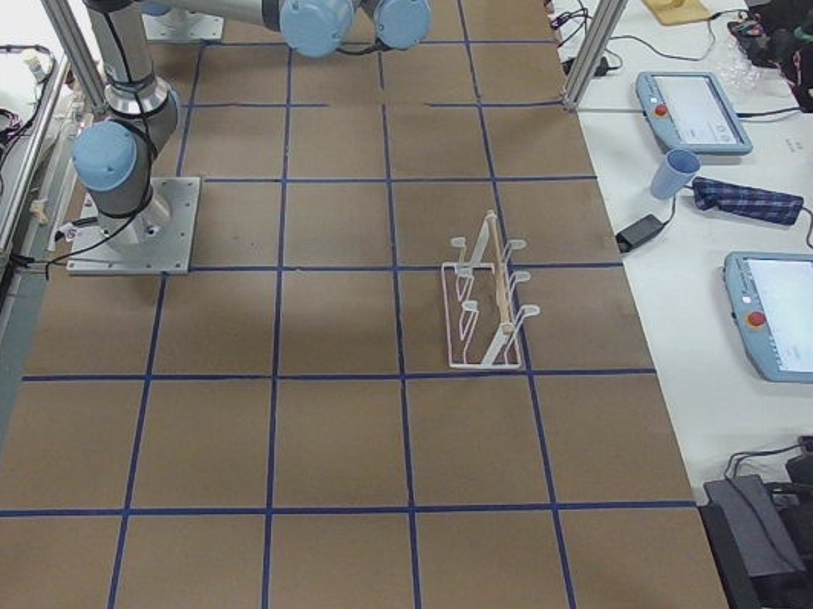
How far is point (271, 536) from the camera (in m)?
0.925
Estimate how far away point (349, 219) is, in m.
1.244
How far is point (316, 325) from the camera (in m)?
1.116
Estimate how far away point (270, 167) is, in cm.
131.7
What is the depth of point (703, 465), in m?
1.051
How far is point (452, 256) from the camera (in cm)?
119.5
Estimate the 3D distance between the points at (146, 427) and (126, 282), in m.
0.316
